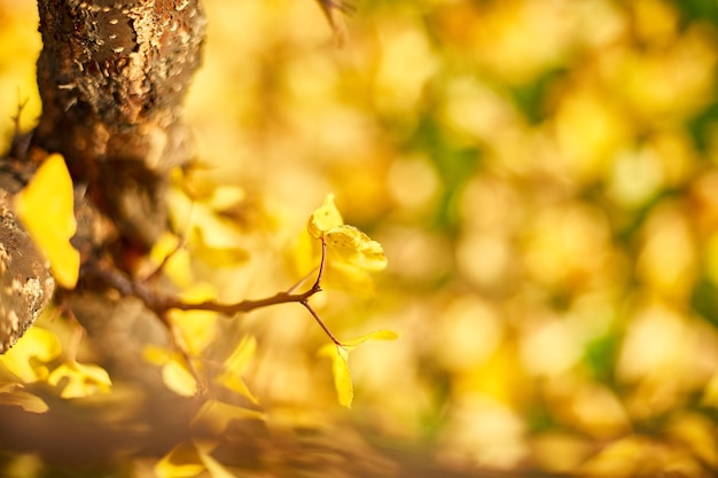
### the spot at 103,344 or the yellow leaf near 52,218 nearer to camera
the yellow leaf near 52,218

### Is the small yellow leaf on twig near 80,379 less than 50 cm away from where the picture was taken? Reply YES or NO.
YES

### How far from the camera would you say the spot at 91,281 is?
about 38.2 cm

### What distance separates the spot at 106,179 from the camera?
about 36.5 cm

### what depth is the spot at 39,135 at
about 34.5 cm

